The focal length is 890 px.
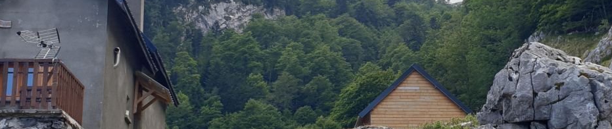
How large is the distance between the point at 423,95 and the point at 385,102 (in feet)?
4.58

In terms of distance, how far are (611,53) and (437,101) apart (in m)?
21.4

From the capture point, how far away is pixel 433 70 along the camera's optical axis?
68.3 m

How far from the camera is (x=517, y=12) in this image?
63.4 meters

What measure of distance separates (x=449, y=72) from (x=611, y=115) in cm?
4886

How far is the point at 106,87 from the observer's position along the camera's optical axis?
821 inches

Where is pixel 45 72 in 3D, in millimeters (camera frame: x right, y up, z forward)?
(-4596, -134, 16394)

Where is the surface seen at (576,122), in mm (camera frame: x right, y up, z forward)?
(5007, -1068, 16006)

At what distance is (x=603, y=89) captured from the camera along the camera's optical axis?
1630 centimetres

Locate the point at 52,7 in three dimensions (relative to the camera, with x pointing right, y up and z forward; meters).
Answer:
(-5.66, 1.28, 20.70)

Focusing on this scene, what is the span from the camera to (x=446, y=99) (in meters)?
31.7

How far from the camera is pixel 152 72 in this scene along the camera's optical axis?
27364mm

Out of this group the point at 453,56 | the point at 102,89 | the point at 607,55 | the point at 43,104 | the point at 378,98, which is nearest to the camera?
the point at 43,104

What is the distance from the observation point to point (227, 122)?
77065 mm

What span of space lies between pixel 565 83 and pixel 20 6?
1220 cm

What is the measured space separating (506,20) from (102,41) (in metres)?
47.5

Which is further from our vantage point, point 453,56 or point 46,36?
point 453,56

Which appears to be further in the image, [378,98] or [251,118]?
[251,118]

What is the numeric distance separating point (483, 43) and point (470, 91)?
16.8 feet

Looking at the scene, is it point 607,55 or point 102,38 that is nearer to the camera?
point 102,38

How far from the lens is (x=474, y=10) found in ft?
236

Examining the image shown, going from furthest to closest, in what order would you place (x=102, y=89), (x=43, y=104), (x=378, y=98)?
(x=378, y=98)
(x=102, y=89)
(x=43, y=104)

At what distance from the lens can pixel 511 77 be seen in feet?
57.8
